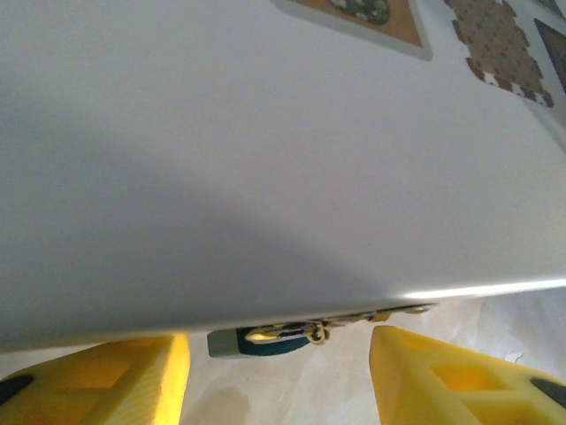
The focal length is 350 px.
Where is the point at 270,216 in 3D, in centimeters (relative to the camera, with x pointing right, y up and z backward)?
(-0.1, 0.0, -4.3)

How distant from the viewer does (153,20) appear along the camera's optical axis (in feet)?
0.15

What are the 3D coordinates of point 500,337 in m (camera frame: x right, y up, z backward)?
(0.117, -0.064, -0.180)

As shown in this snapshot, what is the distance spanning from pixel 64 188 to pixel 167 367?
0.184ft

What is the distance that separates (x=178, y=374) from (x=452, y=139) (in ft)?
0.27

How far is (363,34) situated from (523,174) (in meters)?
0.05

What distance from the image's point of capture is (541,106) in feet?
0.30

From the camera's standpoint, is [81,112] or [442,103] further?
[442,103]

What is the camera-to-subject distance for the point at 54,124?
0.115 ft

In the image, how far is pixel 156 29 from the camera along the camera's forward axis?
0.04m

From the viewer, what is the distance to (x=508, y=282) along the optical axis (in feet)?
0.20

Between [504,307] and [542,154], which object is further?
[504,307]

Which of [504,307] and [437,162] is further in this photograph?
[504,307]

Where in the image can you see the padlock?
(266,339)

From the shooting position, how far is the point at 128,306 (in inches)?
1.36

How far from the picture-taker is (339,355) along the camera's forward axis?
0.14 metres

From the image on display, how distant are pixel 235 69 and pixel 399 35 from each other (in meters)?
0.04

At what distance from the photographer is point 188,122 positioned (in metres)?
0.04
